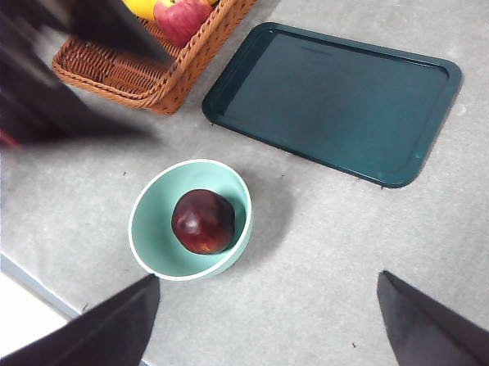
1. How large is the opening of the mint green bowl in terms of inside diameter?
11.6 cm
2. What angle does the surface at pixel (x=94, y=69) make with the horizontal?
60 deg
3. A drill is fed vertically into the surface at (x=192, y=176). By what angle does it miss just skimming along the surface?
20 deg
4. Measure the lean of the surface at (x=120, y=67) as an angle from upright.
86 deg
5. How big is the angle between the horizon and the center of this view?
58 deg
